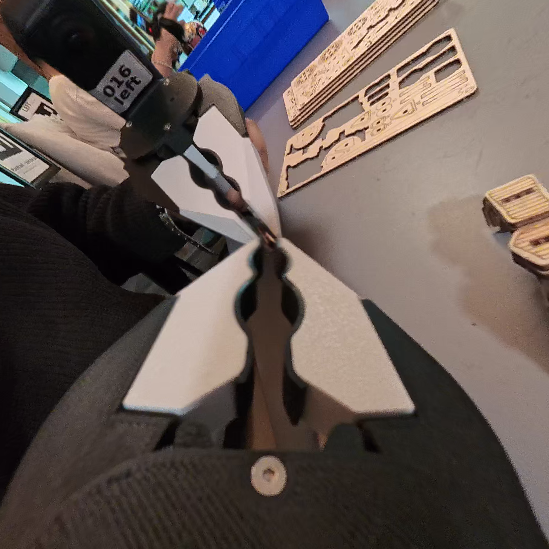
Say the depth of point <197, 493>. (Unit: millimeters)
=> 49 millimeters, roughly.
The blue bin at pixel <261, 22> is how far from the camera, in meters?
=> About 0.420 meters.
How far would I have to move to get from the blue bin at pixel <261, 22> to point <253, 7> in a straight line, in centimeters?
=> They're about 2.0 centimeters apart.
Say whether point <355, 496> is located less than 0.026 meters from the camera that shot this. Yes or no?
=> No
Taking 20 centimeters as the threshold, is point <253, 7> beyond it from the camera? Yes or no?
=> Yes
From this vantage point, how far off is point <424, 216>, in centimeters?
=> Maybe 17.3 centimeters.
